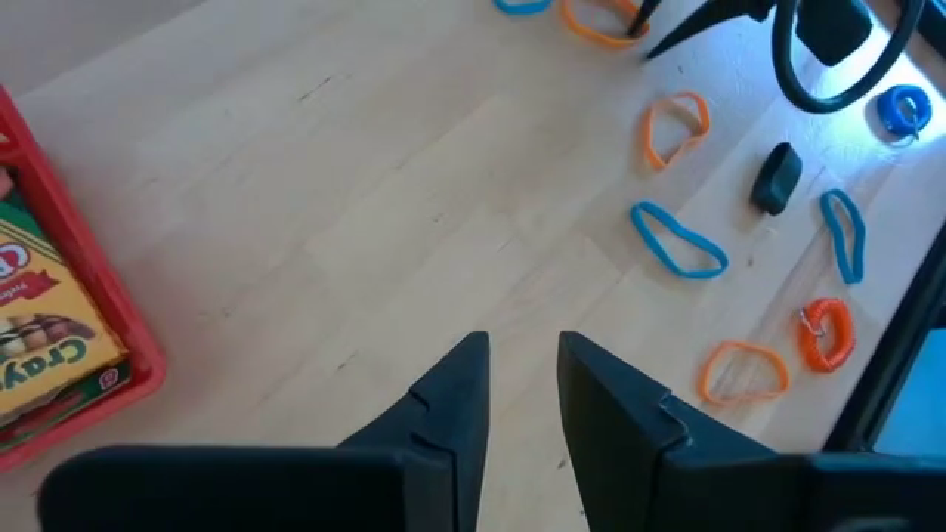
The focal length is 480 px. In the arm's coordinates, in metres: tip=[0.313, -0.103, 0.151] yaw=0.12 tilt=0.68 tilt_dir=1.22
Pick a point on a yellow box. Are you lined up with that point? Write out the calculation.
Yellow box: pixel (56, 340)
Going straight down, the gripper lands at: (396, 375)
Offset right in the image ≈ -0.143 m
Offset up in the image ≈ 0.012 m
Image right, in the arm's axes = (cos(yaw), sin(yaw)) = (cos(0.12), sin(0.12)) = (0.993, 0.120)
Image up, in the arm's axes = (-sin(yaw), cos(yaw)) = (-0.120, 0.993)
Move = offset right × image right + offset up × image up = -0.143 × (0.993, 0.120) + 0.012 × (-0.120, 0.993) = (-0.143, -0.005) m
New position = tip + move = (0.313, -0.103) + (-0.143, -0.005) = (0.170, -0.108) m
Distance to move = √((-0.143)² + (-0.005)²) = 0.143 m
Lined up (within 0.02 m)? 0.143 ≥ 0.02, so no
